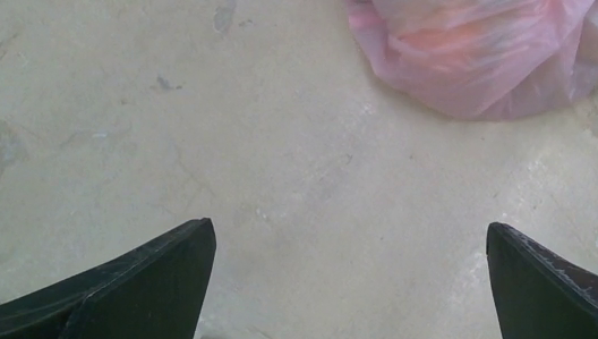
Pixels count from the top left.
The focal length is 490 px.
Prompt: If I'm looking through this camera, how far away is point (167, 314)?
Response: Around 12.2cm.

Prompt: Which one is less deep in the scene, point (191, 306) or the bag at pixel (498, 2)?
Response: Point (191, 306).

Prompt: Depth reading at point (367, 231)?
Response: Around 33.5cm.

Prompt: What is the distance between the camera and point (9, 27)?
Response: Around 35.4cm.

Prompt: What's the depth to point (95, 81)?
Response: Around 35.0cm.

